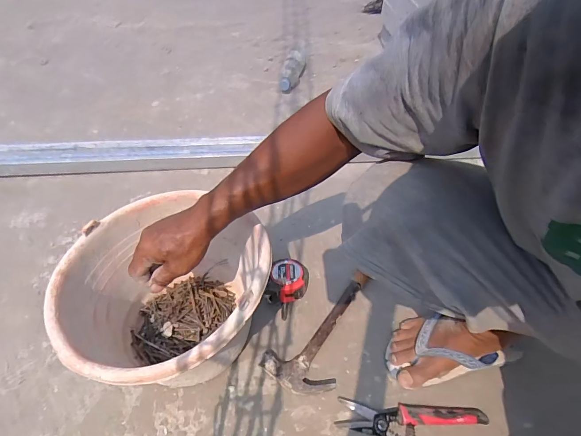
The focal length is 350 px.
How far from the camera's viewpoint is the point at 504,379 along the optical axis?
55.3 cm

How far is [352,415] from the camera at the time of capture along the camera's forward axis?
0.52 m

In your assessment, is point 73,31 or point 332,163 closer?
point 332,163

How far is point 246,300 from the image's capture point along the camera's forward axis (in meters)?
0.42

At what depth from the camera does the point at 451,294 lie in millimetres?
344

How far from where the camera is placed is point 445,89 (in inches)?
9.59

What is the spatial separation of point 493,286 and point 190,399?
17.60 inches

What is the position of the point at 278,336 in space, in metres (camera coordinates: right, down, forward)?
(-0.021, 0.202, 0.604)

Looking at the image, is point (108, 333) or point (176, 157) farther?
point (176, 157)

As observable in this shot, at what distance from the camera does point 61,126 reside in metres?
1.04

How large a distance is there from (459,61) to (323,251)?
548 mm

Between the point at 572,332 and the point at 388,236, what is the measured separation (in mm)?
257

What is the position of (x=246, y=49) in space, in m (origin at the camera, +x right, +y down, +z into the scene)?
(-0.170, -0.658, 1.383)

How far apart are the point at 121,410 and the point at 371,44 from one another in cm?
146.4

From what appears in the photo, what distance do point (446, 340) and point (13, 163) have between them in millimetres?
1021

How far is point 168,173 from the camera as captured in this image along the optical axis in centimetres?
89.0

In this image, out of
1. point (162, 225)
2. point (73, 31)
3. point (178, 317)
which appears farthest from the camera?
point (73, 31)

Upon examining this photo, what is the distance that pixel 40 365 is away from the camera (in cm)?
56.9

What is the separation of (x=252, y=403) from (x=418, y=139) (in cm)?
44.6

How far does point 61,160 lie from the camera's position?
87.0 cm

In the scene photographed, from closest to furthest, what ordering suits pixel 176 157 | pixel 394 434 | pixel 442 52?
pixel 442 52
pixel 394 434
pixel 176 157

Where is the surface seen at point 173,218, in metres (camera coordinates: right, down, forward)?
(-0.146, 0.001, 0.444)

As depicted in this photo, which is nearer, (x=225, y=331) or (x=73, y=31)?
(x=225, y=331)
